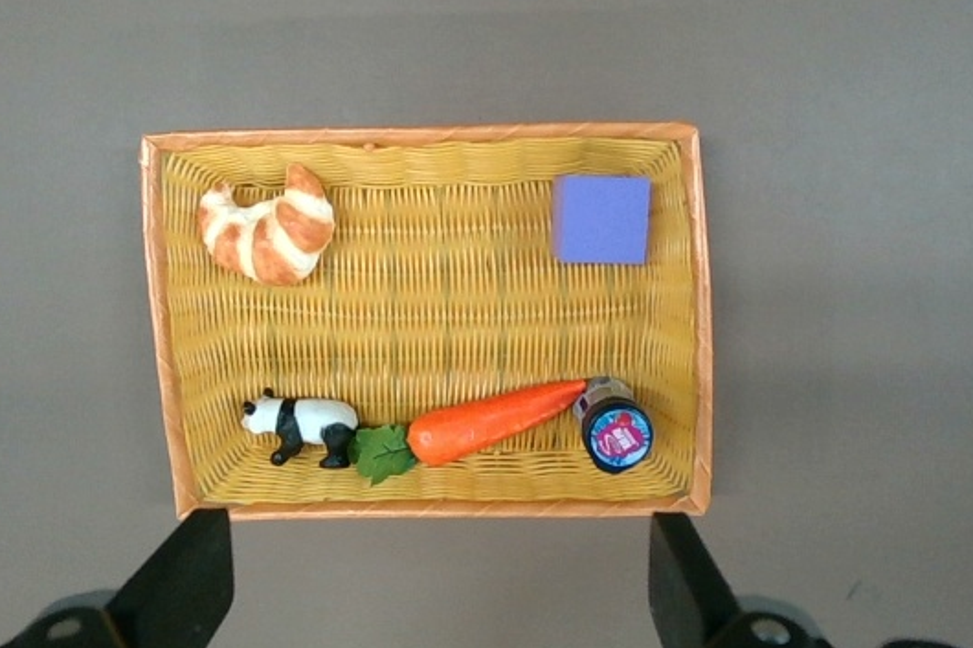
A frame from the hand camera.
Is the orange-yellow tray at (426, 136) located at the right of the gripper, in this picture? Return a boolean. false
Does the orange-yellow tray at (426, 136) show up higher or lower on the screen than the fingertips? higher
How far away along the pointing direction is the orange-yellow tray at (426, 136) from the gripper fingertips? 345 millimeters
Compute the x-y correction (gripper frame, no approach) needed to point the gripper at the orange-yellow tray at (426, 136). left: 31 millimeters and up: 136 millimeters
